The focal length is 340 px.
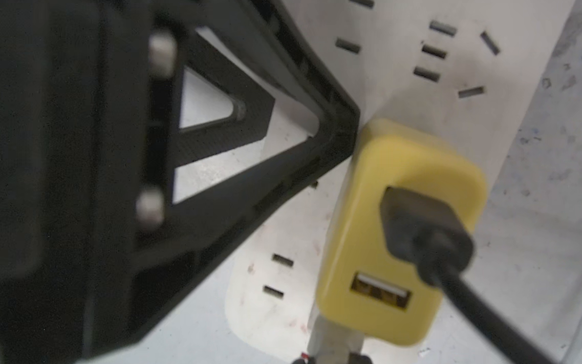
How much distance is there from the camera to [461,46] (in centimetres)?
11.2

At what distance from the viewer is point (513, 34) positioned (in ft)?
0.352

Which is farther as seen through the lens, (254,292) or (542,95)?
(254,292)

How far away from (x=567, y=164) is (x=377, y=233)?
91 mm

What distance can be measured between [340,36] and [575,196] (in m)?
0.107

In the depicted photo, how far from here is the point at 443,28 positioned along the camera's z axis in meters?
0.112

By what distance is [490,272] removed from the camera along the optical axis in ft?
0.445

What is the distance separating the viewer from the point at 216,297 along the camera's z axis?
17.5 centimetres

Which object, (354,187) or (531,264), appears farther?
(531,264)

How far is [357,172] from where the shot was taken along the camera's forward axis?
0.089 meters

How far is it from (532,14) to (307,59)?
3.38 inches

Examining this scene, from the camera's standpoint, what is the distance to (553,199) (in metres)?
0.123

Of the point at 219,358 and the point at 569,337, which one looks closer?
the point at 569,337

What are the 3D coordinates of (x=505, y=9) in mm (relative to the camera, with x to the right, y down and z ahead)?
(72, -54, 106)

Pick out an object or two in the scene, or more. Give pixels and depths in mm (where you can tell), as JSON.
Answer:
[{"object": "white plug", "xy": [331, 339]}, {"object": "black cable", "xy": [518, 339]}, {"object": "yellow adapter", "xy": [358, 234], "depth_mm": 89}]

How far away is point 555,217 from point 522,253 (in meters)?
0.018

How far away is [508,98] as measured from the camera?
111 millimetres

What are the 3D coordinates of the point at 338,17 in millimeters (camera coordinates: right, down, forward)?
(17, -54, 120)
